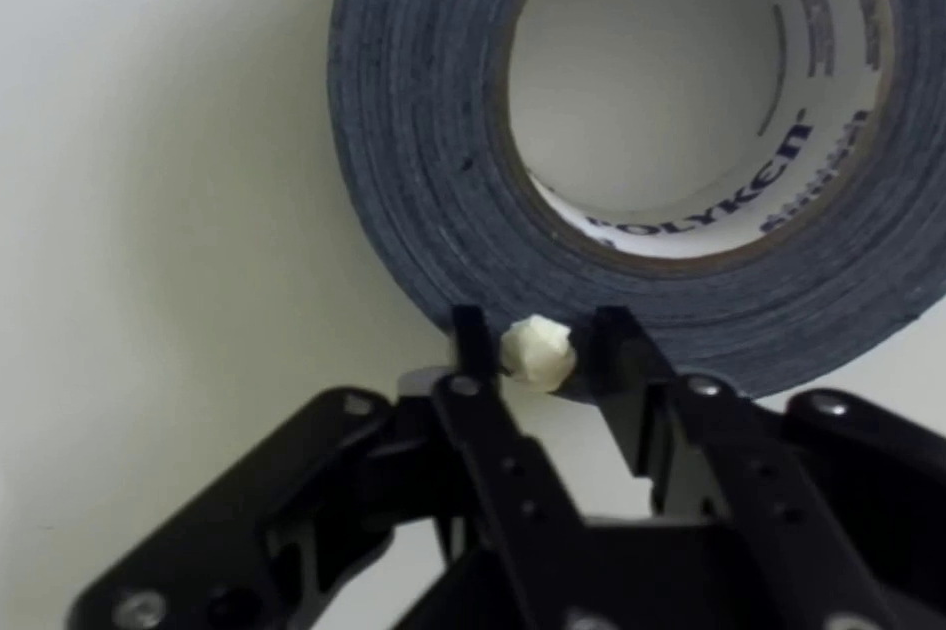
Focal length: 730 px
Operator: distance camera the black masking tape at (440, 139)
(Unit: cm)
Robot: ~16.2 cm
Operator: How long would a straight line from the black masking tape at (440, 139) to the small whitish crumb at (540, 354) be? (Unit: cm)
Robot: ~5.3 cm
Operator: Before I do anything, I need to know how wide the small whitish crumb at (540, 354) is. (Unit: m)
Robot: ~0.018 m
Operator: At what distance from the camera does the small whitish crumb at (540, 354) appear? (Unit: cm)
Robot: ~16.3 cm
